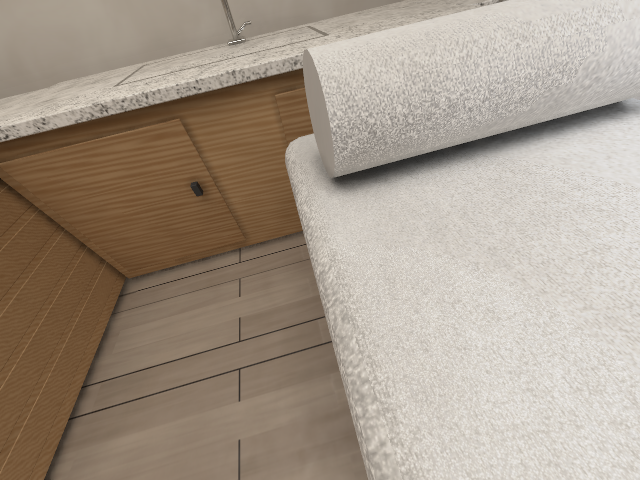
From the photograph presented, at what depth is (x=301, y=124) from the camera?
3.508 ft

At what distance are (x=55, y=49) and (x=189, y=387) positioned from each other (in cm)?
197.0

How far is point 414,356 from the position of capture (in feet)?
1.034

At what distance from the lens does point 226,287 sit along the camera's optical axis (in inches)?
52.93

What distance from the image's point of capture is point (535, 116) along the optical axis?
1.775 feet

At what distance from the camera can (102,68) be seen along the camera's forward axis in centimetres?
148.2

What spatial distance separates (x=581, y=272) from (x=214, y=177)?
4.072ft

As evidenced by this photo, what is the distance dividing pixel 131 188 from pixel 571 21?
57.52 inches

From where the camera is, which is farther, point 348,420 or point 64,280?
point 64,280

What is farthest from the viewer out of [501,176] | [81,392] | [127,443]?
[81,392]

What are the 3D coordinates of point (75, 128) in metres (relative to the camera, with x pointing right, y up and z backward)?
(-0.909, 0.414, -0.913)

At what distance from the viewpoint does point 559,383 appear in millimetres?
274

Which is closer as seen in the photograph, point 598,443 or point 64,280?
point 598,443

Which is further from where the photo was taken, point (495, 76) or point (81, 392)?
point (81, 392)

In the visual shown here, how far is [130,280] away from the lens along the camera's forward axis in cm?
149.4

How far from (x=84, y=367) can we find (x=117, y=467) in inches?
18.69

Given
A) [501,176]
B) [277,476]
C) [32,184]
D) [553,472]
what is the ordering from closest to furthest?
[553,472], [501,176], [277,476], [32,184]

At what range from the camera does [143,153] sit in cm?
100.9

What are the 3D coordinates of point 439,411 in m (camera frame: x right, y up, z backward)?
(0.133, -0.191, -0.274)

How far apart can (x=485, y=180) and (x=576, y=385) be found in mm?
389

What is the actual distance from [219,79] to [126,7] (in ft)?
3.587

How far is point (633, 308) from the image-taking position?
314mm

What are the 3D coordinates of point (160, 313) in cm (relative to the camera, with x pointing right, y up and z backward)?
(-84.1, -38.8, -129.6)
